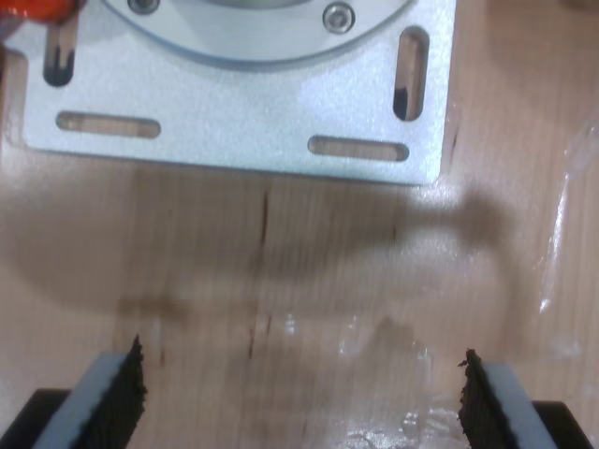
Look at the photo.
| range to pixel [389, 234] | 191mm |
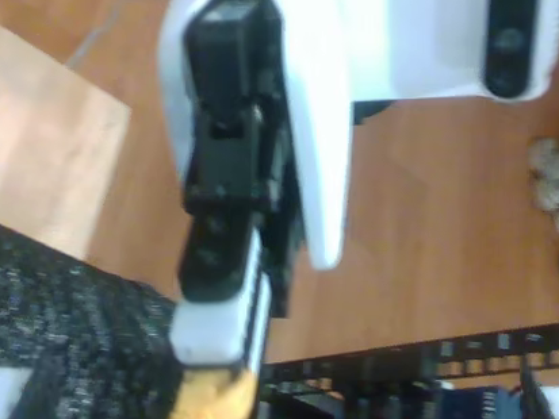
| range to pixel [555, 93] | 3181mm |
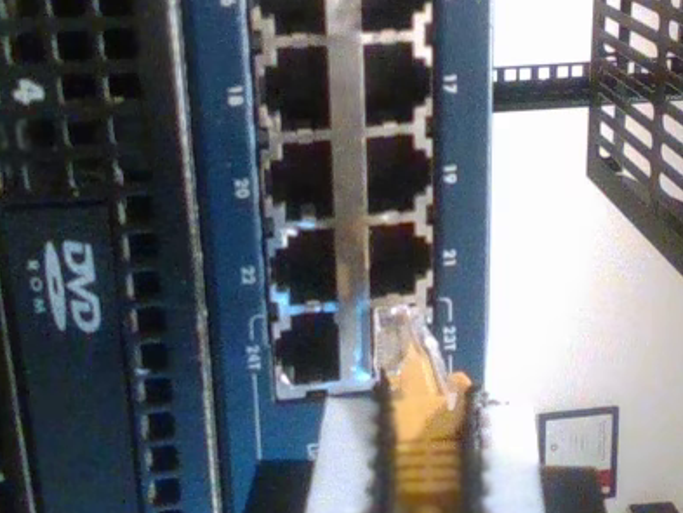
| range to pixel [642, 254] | 2878mm |
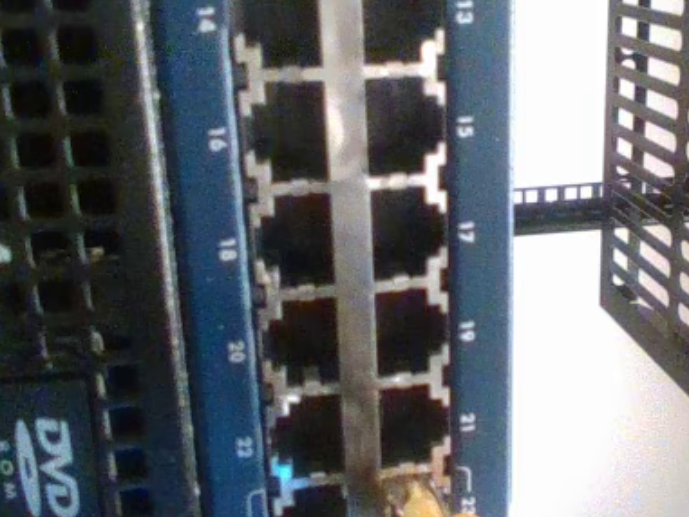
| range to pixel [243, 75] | 137mm |
